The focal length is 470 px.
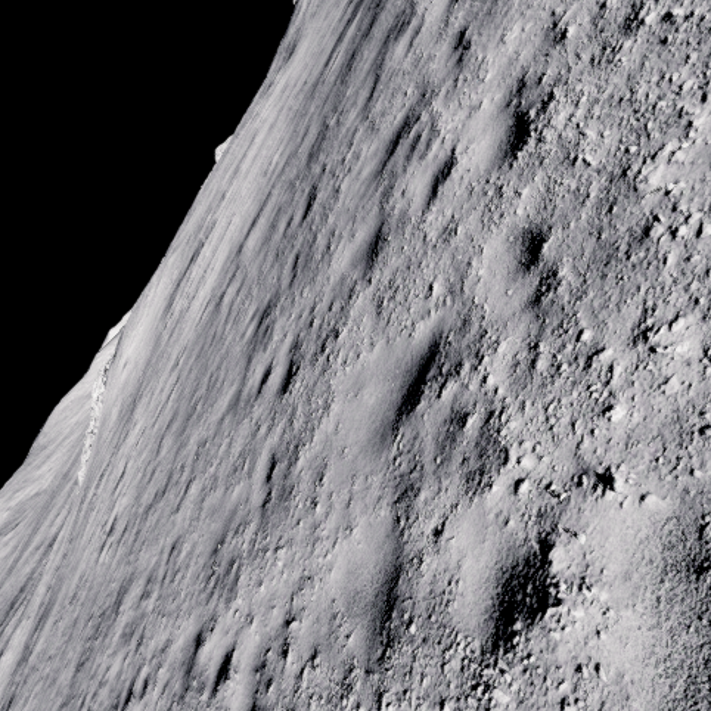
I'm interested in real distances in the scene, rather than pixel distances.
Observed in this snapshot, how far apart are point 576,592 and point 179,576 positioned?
7.21 meters

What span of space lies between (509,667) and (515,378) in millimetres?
1676

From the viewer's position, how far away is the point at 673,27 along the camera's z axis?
3215mm

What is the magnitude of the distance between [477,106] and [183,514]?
26.5ft

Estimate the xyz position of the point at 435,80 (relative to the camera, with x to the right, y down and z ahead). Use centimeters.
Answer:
(102, -347, 637)

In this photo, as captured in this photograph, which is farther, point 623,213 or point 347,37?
point 347,37

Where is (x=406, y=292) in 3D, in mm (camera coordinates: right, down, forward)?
(507, -605, 4805)

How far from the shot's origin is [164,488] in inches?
435

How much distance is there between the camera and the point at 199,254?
25.5 metres

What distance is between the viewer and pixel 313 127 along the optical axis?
1254cm

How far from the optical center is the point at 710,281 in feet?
7.59

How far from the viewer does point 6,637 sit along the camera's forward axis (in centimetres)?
4333

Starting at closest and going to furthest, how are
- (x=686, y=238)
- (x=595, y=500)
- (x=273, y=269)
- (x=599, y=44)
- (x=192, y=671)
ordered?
1. (x=595, y=500)
2. (x=686, y=238)
3. (x=599, y=44)
4. (x=192, y=671)
5. (x=273, y=269)

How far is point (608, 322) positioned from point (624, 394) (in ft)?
1.54

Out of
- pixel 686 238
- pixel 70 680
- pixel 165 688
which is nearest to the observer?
pixel 686 238

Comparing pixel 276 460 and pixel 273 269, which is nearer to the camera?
pixel 276 460

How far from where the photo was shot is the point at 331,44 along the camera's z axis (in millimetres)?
16255

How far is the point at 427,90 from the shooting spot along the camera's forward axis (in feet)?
21.3

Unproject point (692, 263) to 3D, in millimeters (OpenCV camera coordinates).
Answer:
(1691, -451, 2427)

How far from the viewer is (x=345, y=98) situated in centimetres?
1052

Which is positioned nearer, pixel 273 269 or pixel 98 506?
pixel 273 269

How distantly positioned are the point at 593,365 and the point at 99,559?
1777 centimetres

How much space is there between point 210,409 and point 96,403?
106 ft
